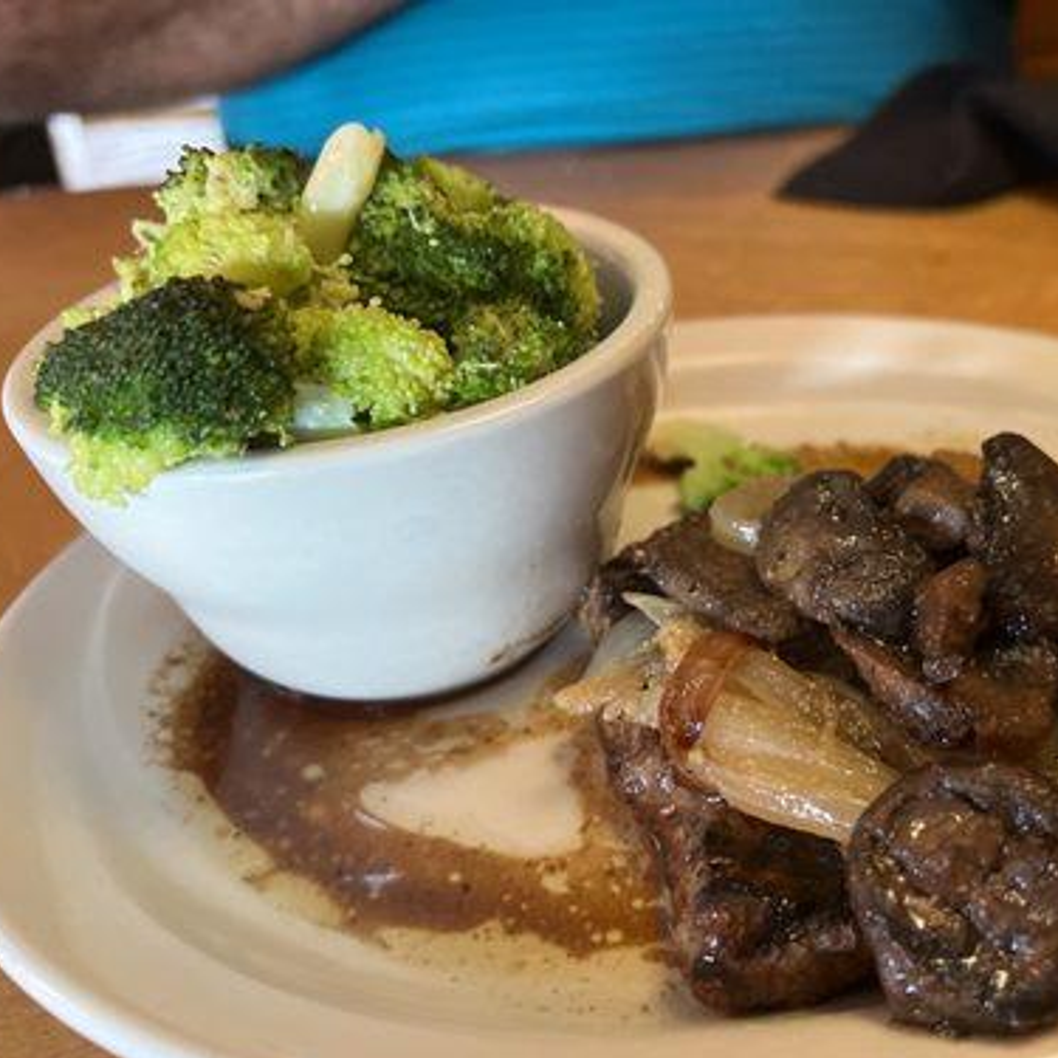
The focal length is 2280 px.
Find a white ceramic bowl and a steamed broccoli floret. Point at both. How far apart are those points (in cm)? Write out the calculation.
White ceramic bowl: at (399, 512), depth: about 38.3 cm
Steamed broccoli floret: at (165, 385), depth: about 36.2 cm
Offset across the image: about 4.0 cm
Depth offset = 38.3 - 36.2 = 2.1 cm
Total distance = sqrt(offset across the image^2 + depth offset^2) = sqrt(4.0^2 + 2.1^2) = 4.5 cm
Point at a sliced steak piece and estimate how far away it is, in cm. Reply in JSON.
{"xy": [740, 890], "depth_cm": 35.8}
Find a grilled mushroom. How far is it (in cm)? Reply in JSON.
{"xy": [980, 898], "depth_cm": 33.2}
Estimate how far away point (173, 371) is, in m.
0.362
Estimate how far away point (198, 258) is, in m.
0.391
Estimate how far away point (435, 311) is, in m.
0.409
